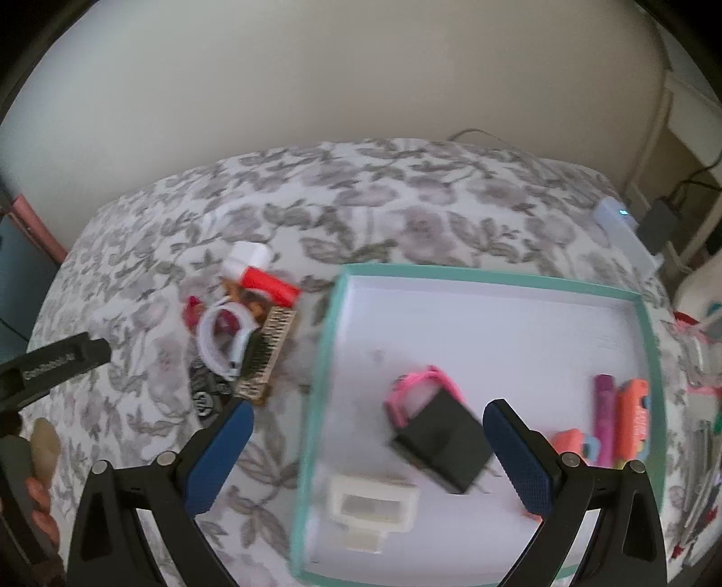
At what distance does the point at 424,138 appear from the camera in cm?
38.0

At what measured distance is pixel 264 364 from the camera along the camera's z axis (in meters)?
0.203

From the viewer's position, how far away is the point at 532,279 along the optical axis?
196mm

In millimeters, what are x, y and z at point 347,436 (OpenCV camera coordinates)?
(-13, 83, 183)

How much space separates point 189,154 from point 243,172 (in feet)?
0.706

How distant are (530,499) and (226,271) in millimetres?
251

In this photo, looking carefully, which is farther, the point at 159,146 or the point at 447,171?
the point at 159,146

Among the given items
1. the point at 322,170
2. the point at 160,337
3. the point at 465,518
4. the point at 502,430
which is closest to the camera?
the point at 502,430

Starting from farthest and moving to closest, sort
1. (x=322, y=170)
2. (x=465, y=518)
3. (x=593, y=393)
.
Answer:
(x=322, y=170) > (x=593, y=393) > (x=465, y=518)

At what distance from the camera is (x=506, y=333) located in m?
0.203

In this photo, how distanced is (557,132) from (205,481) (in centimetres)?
56.8

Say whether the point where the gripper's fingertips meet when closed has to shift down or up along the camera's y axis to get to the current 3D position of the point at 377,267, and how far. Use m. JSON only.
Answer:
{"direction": "up", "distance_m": 0.076}

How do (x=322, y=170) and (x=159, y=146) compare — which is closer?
(x=322, y=170)

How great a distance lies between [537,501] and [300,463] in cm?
16.4

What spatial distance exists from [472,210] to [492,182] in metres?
0.071

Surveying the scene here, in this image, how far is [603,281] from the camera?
21.5 cm

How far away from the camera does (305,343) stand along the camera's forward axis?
0.223m

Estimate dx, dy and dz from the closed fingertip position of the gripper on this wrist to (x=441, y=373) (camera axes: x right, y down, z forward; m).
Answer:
(0.050, 0.001, 0.052)

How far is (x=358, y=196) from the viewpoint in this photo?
29.9cm

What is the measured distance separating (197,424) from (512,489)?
0.256m

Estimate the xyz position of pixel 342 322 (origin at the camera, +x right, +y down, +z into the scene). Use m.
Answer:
(-0.019, 0.003, 0.220)

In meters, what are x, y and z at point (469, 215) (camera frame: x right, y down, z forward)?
(0.110, -0.110, 0.268)

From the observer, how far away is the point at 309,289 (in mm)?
247

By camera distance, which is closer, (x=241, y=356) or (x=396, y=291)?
(x=241, y=356)

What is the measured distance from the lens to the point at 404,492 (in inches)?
5.27

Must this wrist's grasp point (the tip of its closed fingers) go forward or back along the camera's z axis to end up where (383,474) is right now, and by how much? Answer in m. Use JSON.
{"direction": "forward", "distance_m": 0.038}

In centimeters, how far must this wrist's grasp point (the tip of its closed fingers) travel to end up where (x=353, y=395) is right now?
7.1
